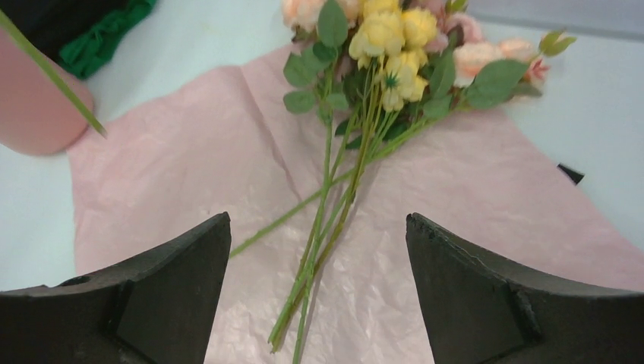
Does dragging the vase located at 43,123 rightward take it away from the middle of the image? No
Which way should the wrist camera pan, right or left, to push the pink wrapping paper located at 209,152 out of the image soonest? Right
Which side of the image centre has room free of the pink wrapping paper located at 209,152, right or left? Right
